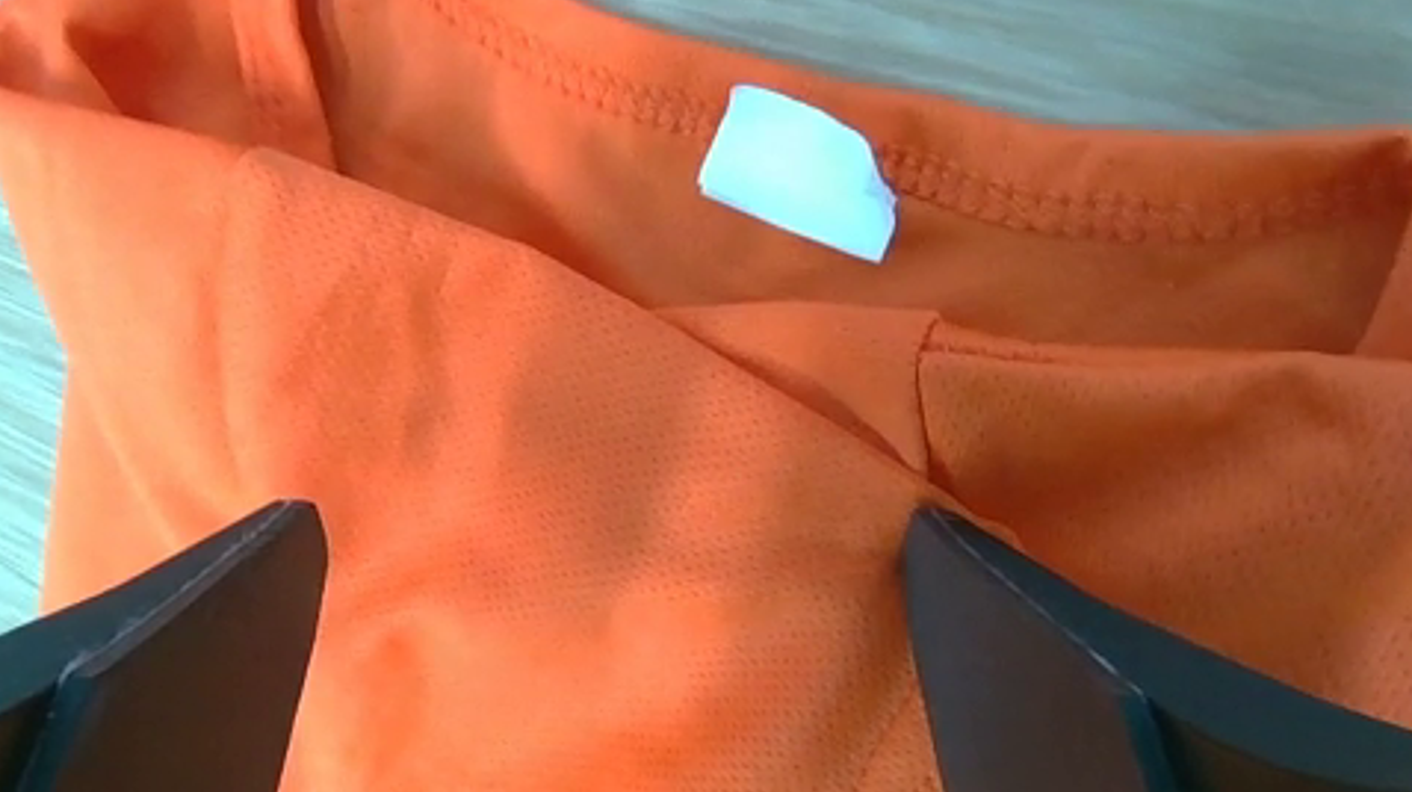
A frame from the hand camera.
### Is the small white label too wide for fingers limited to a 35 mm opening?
nope

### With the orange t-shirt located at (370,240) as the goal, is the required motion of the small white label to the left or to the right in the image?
left

